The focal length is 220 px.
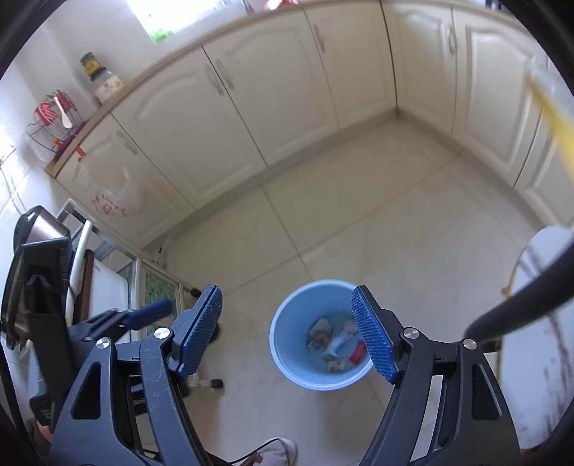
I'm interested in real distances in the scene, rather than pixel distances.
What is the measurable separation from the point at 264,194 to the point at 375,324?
106.8 centimetres

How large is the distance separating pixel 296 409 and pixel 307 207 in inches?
31.80

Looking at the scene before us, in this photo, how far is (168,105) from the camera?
26.77 inches

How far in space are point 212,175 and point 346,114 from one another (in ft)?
2.501

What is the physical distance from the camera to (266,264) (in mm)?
886

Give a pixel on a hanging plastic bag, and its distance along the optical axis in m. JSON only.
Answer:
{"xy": [114, 200], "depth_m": 0.836}

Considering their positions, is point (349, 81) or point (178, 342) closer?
point (178, 342)

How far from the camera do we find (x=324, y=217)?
0.919 metres

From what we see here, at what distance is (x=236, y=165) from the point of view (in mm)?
1030

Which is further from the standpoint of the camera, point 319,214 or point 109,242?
point 319,214

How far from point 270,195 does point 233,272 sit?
16.69 inches

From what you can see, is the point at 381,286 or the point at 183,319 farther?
the point at 381,286

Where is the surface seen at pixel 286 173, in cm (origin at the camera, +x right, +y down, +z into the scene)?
(1.1, -30.7, 114.9)

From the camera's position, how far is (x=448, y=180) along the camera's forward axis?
79.4cm

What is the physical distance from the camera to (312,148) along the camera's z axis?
1.127 metres

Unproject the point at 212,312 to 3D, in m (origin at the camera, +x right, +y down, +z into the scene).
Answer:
(-0.034, 0.039, 0.098)

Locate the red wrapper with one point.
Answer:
(357, 352)

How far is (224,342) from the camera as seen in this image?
2.463ft

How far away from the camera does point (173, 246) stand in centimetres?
113.5
